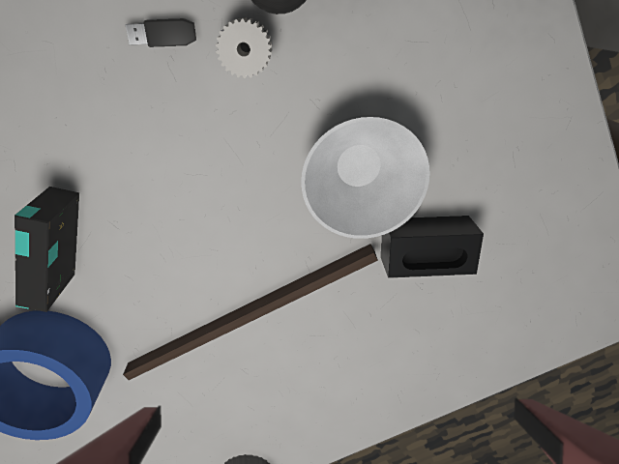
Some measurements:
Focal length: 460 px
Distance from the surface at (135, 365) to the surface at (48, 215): 6.5 inches
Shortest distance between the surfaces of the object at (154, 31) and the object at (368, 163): 3.9 inches
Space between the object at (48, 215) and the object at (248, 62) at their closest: 5.8 inches
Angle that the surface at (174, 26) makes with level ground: 0°
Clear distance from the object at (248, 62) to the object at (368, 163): 2.1 inches
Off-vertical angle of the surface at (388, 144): 39°
